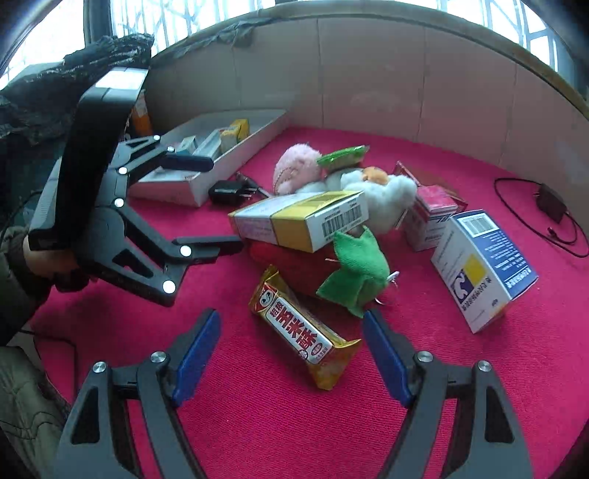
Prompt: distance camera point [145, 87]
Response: about 0.463m

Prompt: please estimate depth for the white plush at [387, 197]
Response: about 0.160m

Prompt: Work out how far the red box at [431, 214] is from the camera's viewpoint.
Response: about 0.153m

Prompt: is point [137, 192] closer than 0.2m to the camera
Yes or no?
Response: no

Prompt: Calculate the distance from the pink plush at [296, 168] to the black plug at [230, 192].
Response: about 0.084m

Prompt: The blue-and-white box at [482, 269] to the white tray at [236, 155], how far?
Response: about 0.314m

